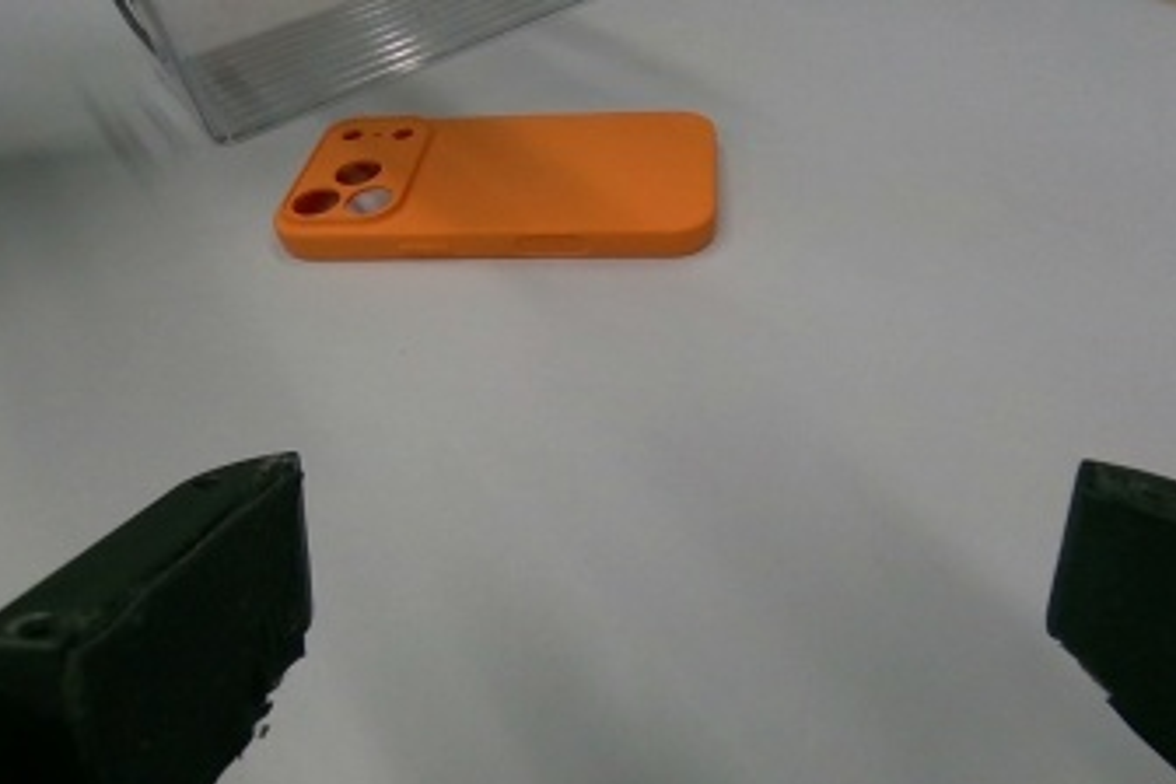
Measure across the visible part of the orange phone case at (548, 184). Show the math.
Real span ≈ 14.8 cm
Opposite edges: (295, 188), (715, 182)
Apparent span = √((715 - 295)² + (188 - 182)²) = 420 px
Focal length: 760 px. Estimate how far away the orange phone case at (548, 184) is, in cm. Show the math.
Distance from the camera = focal length × real span / apparent span = 760 × 14.8 / 420 = 26.8 cm
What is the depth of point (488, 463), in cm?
20.3
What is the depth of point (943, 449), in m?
0.193
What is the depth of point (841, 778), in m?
0.146
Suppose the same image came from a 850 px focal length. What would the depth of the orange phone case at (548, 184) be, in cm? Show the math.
Distance from the camera = focal length × real span / apparent span = 850 × 14.8 / 420 = 30.0 cm
